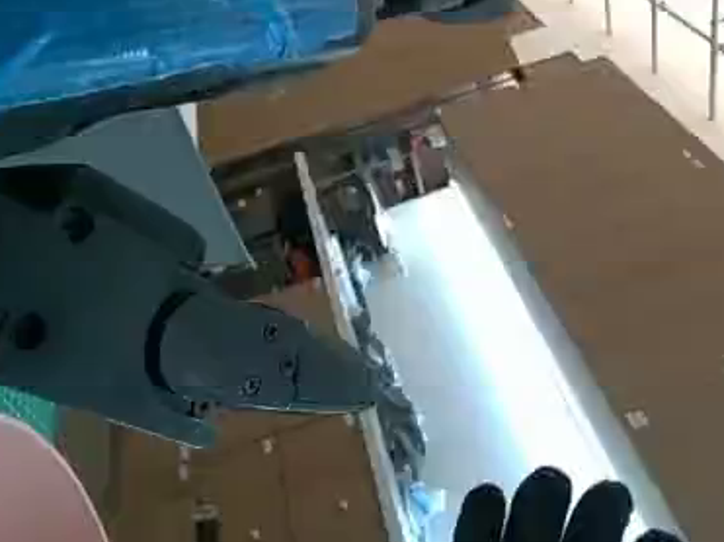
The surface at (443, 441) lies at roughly 8.7 ft from the camera.
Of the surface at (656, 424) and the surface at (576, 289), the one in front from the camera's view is the surface at (656, 424).
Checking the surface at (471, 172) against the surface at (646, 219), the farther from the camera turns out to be the surface at (471, 172).
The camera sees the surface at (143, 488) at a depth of 7.8 ft.
